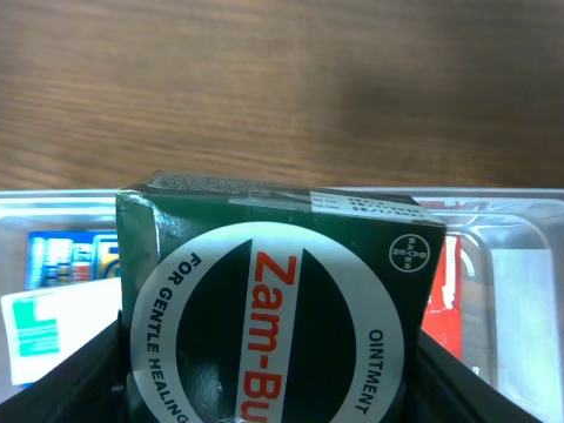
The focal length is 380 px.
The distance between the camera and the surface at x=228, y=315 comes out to 7.5 cm.
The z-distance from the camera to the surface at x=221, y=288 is 7.4 cm.
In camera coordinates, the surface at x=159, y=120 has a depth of 28.3 cm.
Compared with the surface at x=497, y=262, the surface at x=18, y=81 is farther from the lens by 5.4 cm.
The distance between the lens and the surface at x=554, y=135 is 25.6 cm.
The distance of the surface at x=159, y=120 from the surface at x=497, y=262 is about 25.3 cm.
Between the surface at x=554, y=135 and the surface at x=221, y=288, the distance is 27.1 cm.
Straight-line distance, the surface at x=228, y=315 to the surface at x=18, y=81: 33.2 cm.
